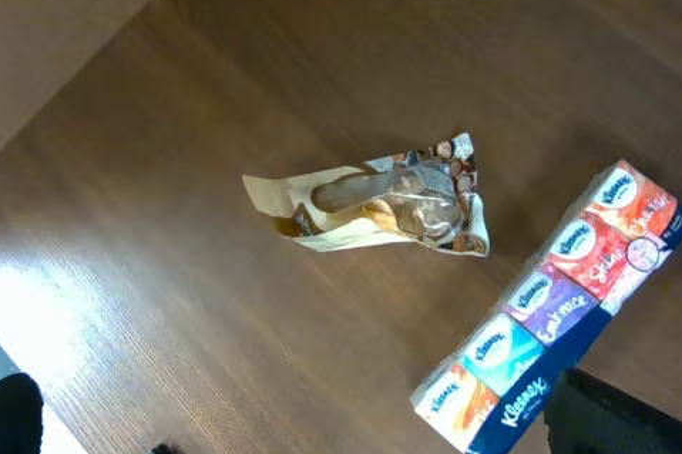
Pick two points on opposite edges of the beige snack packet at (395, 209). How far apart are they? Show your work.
Physical span ≈ 17.7 cm
Edges: (278, 231), (478, 194)
Apparent span = √((478 - 278)² + (231 - 194)²) = 203 px
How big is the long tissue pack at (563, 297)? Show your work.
Physical span ≈ 26.2 cm
Edges: (447, 439), (656, 185)
Apparent span = √((656 - 447)² + (439 - 185)²) = 329 px
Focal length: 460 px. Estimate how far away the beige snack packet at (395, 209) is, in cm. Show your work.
Distance = focal length × physical span / apparent span = 460 × 17.7 / 203 = 40.1 cm
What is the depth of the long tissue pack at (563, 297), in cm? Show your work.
Distance = focal length × physical span / apparent span = 460 × 26.2 / 329 = 36.6 cm
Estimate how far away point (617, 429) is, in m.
0.072
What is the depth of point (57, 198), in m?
0.492
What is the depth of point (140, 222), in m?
0.477
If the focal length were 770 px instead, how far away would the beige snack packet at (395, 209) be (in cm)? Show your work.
Distance = focal length × physical span / apparent span = 770 × 17.7 / 203 = 67.1 cm
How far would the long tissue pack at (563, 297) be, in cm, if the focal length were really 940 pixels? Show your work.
Distance = focal length × physical span / apparent span = 940 × 26.2 / 329 = 74.9 cm
